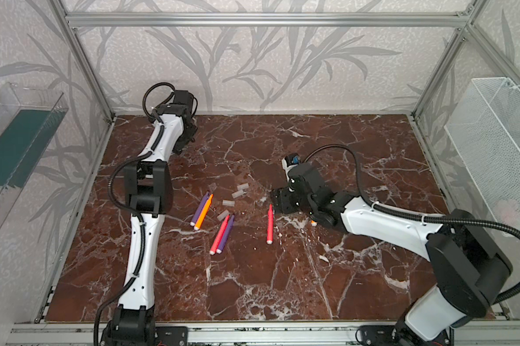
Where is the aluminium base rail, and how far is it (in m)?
(29, 344), 0.766 m
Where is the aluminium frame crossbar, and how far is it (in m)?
(449, 20), 0.969 m
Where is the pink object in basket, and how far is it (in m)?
(510, 216), 0.736 m
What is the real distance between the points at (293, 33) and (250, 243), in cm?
65.8
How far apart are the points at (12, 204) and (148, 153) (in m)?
0.27
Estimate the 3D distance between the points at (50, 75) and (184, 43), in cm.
40.2
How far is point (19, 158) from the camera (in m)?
0.64
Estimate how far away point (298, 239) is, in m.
0.92
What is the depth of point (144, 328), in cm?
65.3
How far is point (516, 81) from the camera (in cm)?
79.5
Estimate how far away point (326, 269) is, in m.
0.86
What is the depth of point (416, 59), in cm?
110.7
